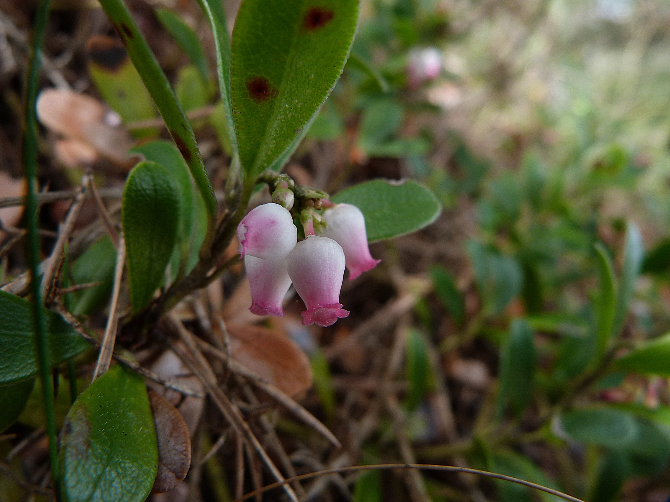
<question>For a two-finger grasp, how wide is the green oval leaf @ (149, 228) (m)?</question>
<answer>0.004 meters.</answer>
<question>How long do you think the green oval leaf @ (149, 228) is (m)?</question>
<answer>0.010 meters.</answer>
